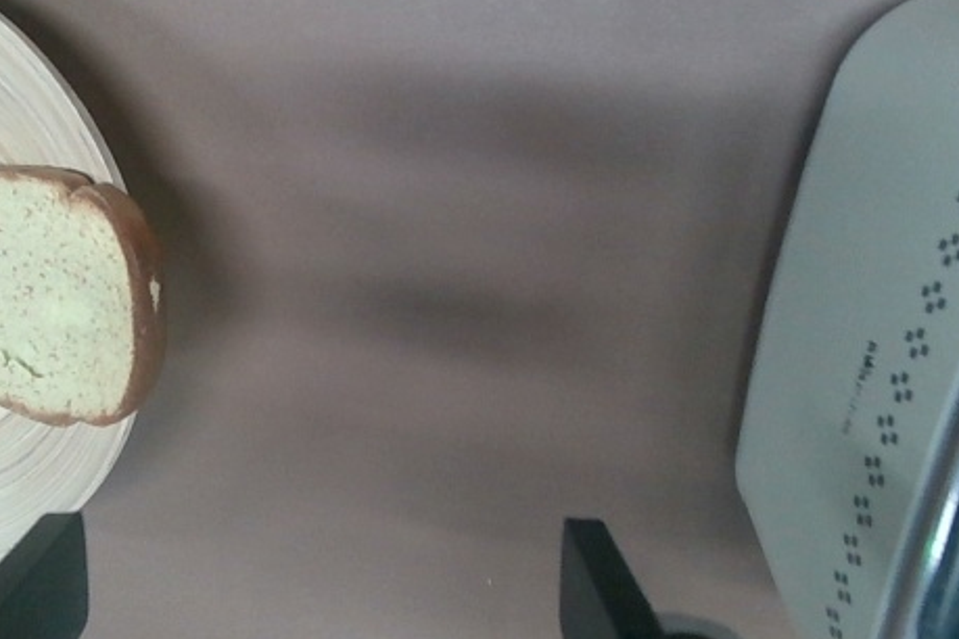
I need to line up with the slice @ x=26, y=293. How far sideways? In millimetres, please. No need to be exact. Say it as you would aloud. left by one hundred fifty-seven millimetres
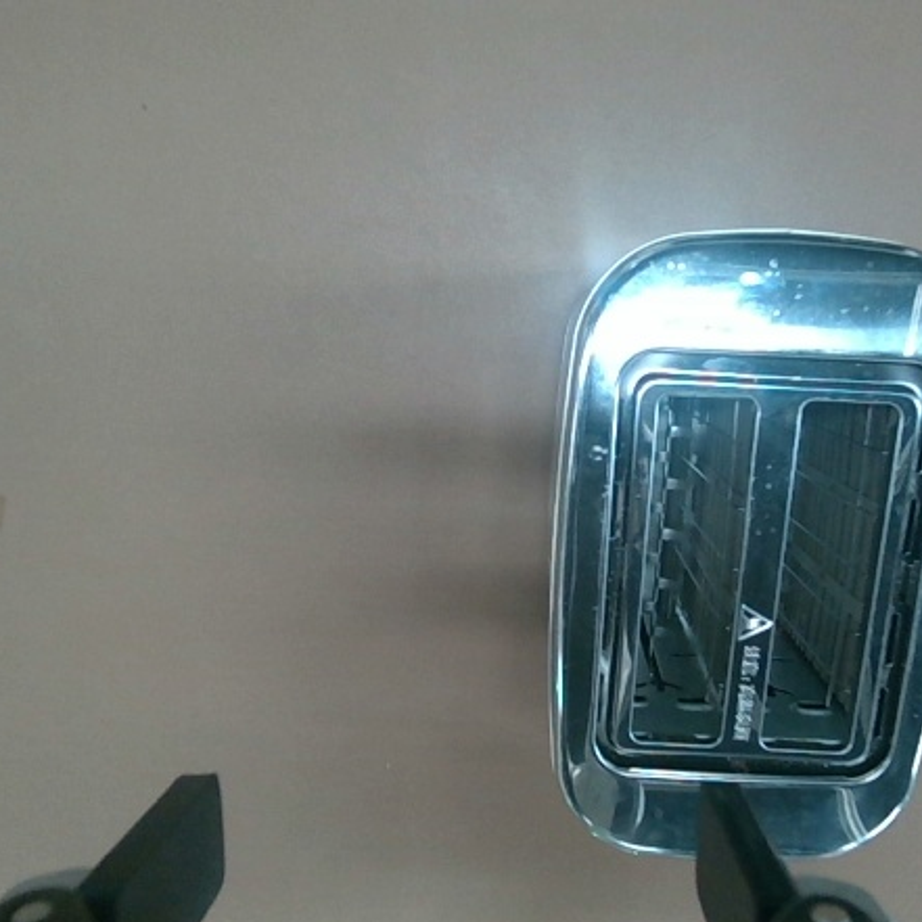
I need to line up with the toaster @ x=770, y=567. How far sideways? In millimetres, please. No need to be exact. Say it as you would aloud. right by one hundred seven millimetres
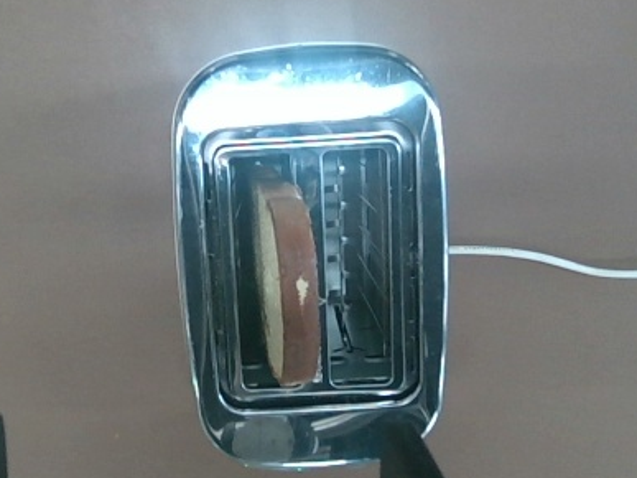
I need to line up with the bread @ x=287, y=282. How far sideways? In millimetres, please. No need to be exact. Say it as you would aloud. right by thirty-four millimetres
